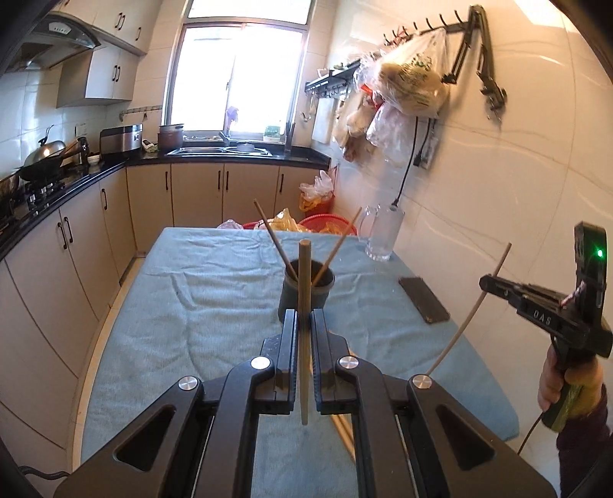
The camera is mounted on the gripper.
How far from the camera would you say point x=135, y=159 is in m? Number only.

1.20

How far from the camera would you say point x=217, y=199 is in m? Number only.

1.49

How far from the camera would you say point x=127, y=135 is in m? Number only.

1.07

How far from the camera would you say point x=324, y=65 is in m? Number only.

1.56

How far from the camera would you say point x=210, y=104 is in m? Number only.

1.62

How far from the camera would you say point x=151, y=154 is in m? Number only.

1.32

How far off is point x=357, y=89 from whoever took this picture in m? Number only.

0.85

